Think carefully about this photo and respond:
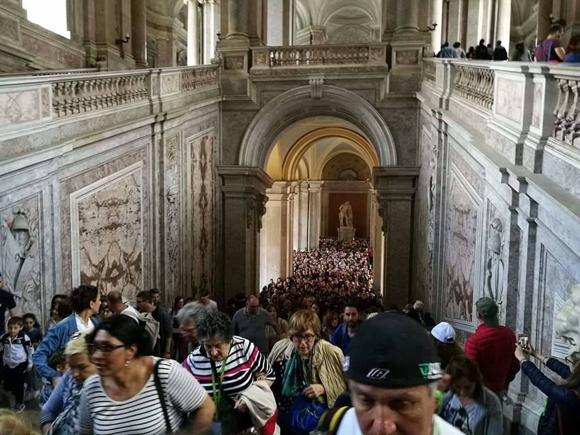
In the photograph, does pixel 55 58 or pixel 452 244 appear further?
pixel 55 58

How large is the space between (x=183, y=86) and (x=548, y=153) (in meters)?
8.58

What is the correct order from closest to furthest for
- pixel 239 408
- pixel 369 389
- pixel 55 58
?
pixel 369 389 → pixel 239 408 → pixel 55 58

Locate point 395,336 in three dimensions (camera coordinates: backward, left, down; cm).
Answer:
(-141, -26, 29)

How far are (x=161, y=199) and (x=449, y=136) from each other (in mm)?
5384

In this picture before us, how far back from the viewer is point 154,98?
399 inches

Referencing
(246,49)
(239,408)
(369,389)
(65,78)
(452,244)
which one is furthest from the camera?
(246,49)

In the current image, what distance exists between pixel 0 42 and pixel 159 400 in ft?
30.9

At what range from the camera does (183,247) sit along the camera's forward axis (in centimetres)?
1253

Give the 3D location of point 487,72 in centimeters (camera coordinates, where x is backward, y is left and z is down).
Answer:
(-662, -226, -166)

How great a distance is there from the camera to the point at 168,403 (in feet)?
8.34

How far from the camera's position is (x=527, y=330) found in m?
4.94

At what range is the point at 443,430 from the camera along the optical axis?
1.49 metres

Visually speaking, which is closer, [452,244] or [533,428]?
[533,428]

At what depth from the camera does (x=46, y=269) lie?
6.84 meters

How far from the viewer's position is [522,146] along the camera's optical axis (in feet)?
16.7

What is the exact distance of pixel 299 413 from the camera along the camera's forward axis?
370 cm

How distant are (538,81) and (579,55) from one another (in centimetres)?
130

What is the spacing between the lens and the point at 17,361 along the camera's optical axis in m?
5.72

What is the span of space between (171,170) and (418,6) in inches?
293

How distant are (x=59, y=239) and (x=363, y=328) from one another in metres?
6.49

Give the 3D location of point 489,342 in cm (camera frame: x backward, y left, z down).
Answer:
(-403, -139, 87)

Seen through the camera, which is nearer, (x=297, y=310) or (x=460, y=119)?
(x=297, y=310)
